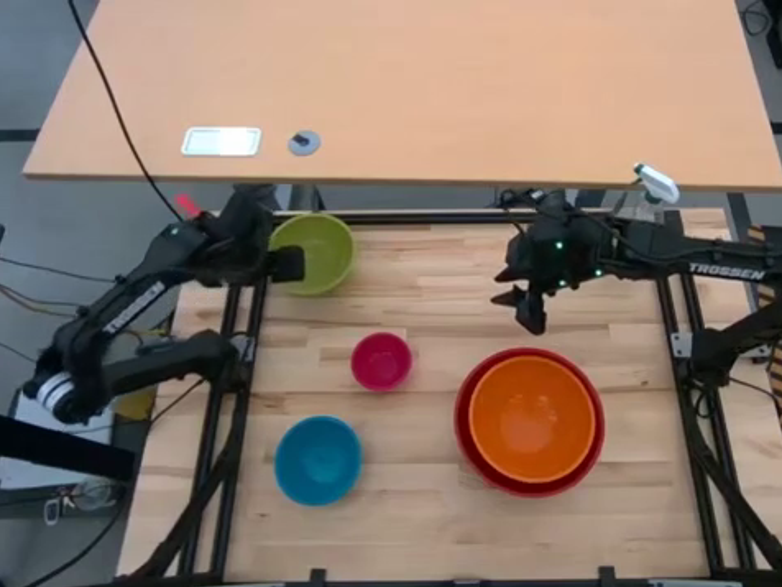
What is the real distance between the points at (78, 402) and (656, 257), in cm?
76.5
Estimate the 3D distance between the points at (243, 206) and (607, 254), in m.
0.530
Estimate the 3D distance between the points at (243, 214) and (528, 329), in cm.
45.8
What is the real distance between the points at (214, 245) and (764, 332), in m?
0.816
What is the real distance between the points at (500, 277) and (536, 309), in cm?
12.6
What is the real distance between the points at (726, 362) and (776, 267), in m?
0.291
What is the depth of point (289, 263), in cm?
88.2
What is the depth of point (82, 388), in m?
0.666
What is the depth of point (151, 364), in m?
0.806
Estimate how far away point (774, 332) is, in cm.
77.7
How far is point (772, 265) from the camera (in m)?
0.648
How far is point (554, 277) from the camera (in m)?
0.767
